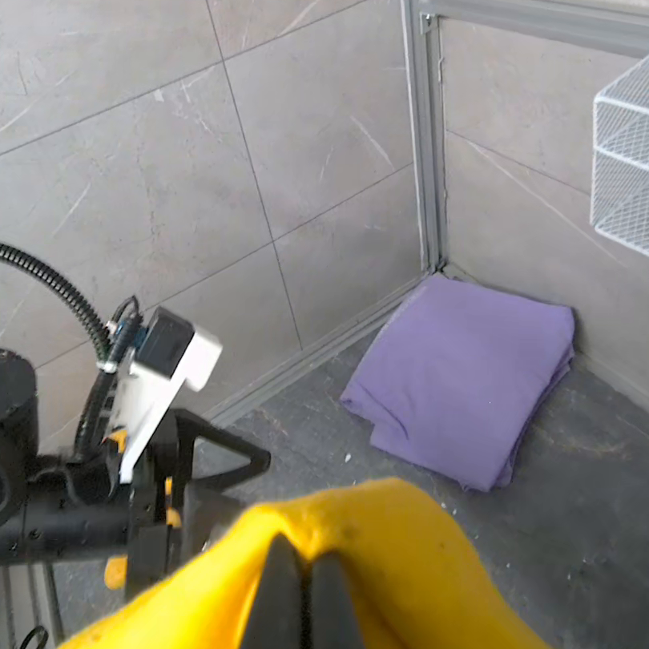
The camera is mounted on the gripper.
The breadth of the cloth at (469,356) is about 8.6 inches.
